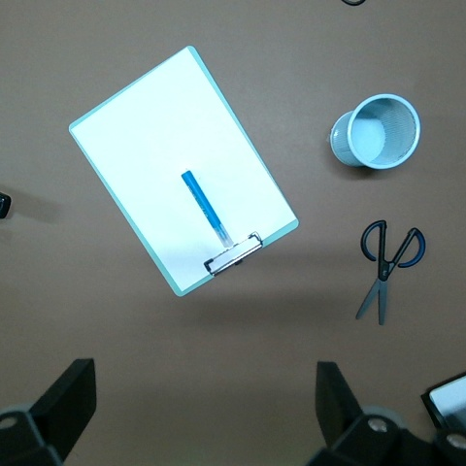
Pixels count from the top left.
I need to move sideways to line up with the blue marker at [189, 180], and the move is 5.1 cm left.
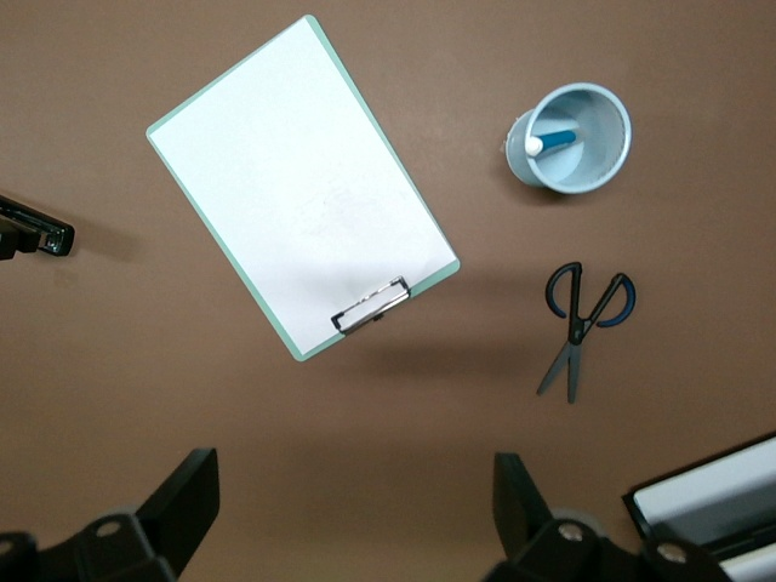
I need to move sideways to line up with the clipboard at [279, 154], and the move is 10.6 cm left.
